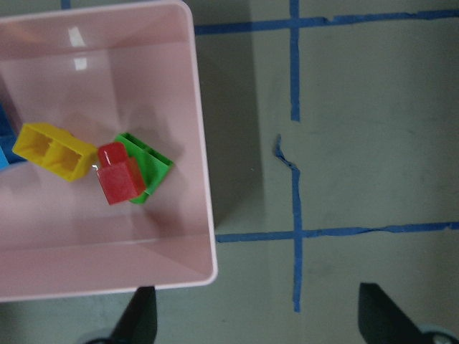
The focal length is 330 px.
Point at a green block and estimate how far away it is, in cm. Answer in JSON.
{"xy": [155, 165], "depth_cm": 34.8}
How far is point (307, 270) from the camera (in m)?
0.405
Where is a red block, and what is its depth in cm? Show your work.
Pixel: (118, 173)
Edges: (107, 144), (128, 199)
Span in pixels = √((128 - 107)² + (199 - 144)²) = 59 px
Physical span ≈ 5.8 cm
Distance = focal length × physical span / span in pixels = 330 × 5.8 / 59 = 32.4 cm
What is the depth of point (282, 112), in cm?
37.2
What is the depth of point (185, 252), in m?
0.357
